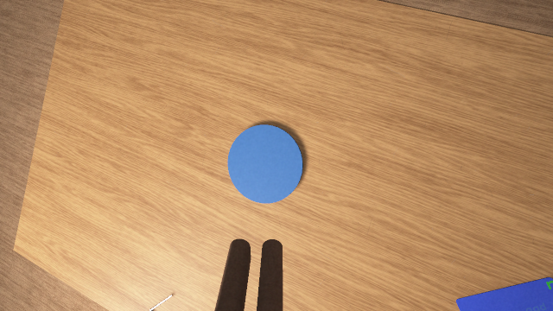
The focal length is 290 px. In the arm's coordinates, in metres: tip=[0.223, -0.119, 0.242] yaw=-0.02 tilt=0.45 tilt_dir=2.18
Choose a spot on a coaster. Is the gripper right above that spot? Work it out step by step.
Coaster: pixel (265, 163)
Where the gripper would land: (321, 182)
Error right in the image ~ -0.066 m
Error up in the image ~ 0.019 m
Image right, in the arm's axes = (cos(yaw), sin(yaw)) = (cos(-0.02), sin(-0.02)) = (1.000, -0.020)
Image up, in the arm's axes = (-sin(yaw), cos(yaw)) = (0.020, 1.000)
Move = error right * image right + error up * image up = -0.066 * (1.000, -0.020) + 0.019 * (0.020, 1.000) = (-0.066, 0.020) m
Goal = tip + move = (0.223, -0.119) + (-0.066, 0.020) = (0.157, -0.099) m
Distance to move = sqrt((-0.066)**2 + 0.020**2) = 0.069 m
Lined up (within 0.02 m)? 0.069 >= 0.02, so no
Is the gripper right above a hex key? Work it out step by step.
Hex key: pixel (161, 302)
Where the gripper would land: (321, 182)
Error right in the image ~ -0.216 m
Error up in the image ~ -0.178 m
Image right, in the arm's axes = (cos(yaw), sin(yaw)) = (cos(-0.02), sin(-0.02)) = (1.000, -0.020)
Image up, in the arm's axes = (-sin(yaw), cos(yaw)) = (0.020, 1.000)
Move = error right * image right + error up * image up = -0.216 * (1.000, -0.020) + (-0.178) * (0.020, 1.000) = (-0.220, -0.174) m
Goal = tip + move = (0.223, -0.119) + (-0.220, -0.174) = (0.003, -0.293) m
Distance to move = sqrt((-0.220)**2 + (-0.174)**2) = 0.280 m
Lined up (within 0.02 m)? 0.280 >= 0.02, so no
